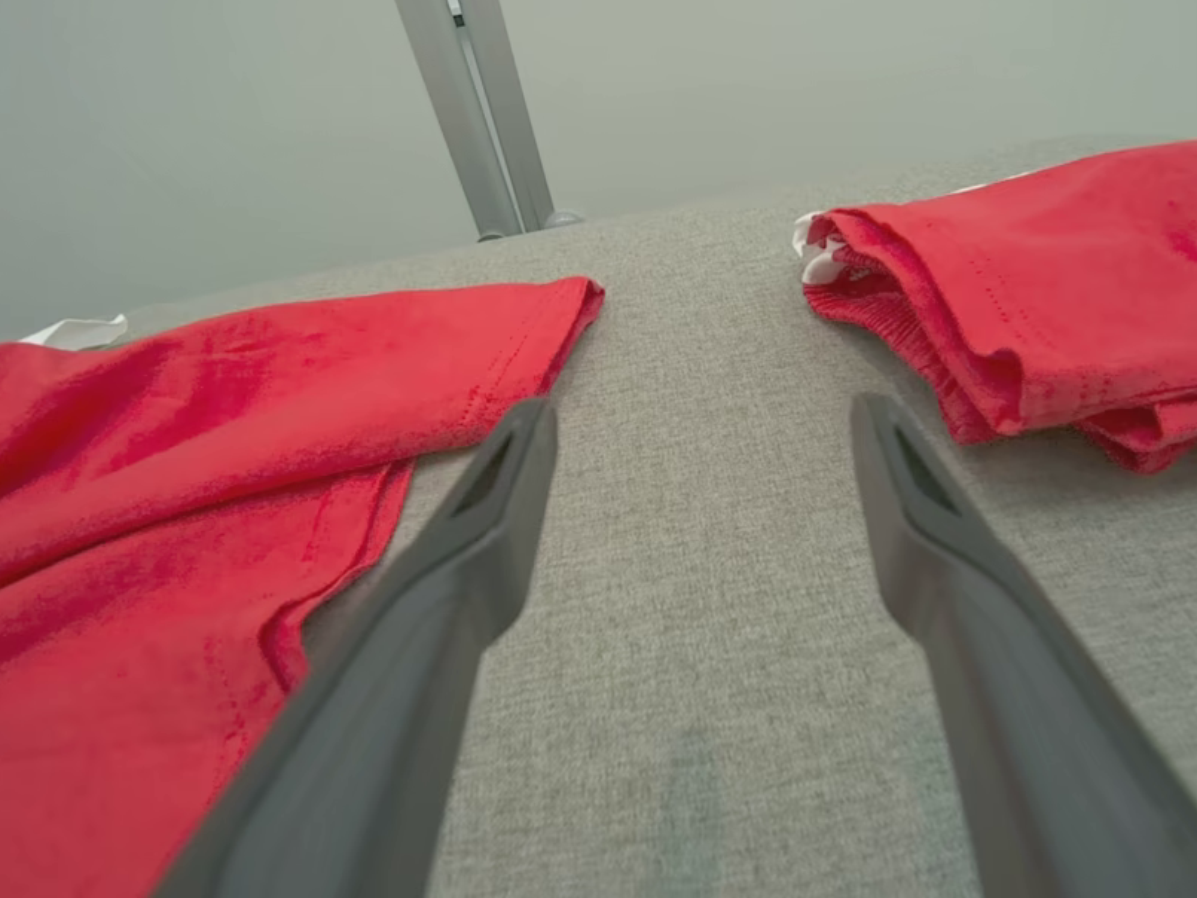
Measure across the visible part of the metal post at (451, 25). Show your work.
Physical span ≈ 7.5 cm
Endpoints: (410, 37), (501, 11)
Span in pixels = √((501 − 410)² + (37 − 11)²) = 95 px
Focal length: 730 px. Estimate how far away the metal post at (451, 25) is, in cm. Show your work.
Distance from the camera = focal length × physical span ÷ span in pixels = 730 × 7.5 ÷ 95 = 57.6 cm
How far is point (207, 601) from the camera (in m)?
0.188
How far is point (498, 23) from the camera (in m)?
0.577
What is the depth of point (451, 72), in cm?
59.1
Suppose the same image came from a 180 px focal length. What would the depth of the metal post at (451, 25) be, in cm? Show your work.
Distance from the camera = focal length × physical span ÷ span in pixels = 180 × 7.5 ÷ 95 = 14.2 cm
